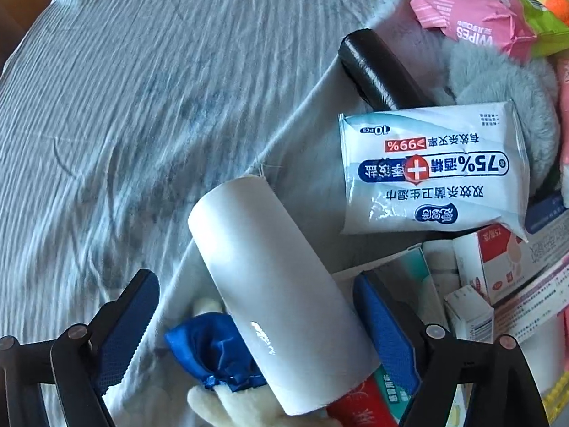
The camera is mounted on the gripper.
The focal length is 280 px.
**Question:** Which is at less depth: the white roll seen at x=308, y=342 or the blue cloth seen at x=209, y=346?
**Answer:** The white roll.

**Question:** For a two-finger grasp, how wide is the white roll seen at x=308, y=342? Round it. Don't use digits.
**Answer:** Four centimetres.

**Question:** Tell me how far it is between the blue cloth seen at x=209, y=346 and the white roll seen at x=308, y=342. Round it. Don't use digits.
**Answer:** Five centimetres.

